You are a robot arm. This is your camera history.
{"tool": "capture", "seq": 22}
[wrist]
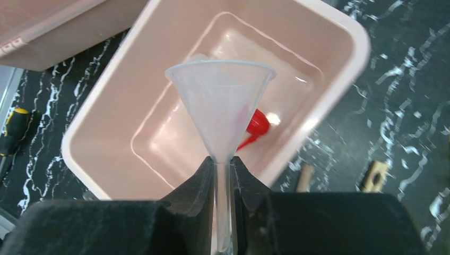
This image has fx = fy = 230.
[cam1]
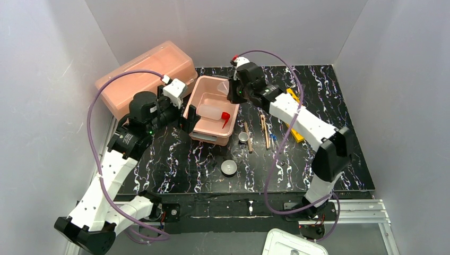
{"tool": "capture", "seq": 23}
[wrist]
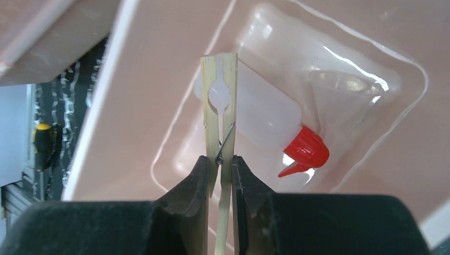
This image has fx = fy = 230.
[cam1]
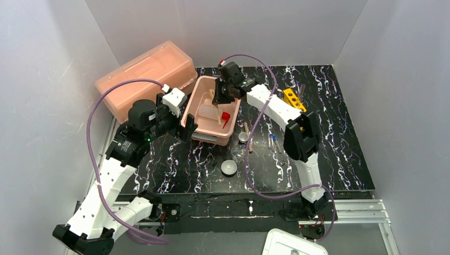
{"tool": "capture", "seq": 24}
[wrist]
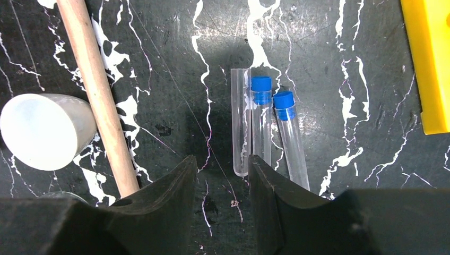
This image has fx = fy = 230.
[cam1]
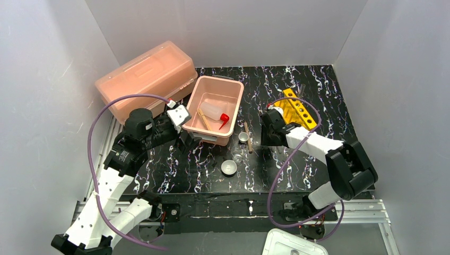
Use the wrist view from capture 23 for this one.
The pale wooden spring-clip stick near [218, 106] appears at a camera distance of 13.4 centimetres.
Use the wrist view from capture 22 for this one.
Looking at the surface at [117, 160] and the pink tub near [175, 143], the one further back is the pink tub near [175, 143].
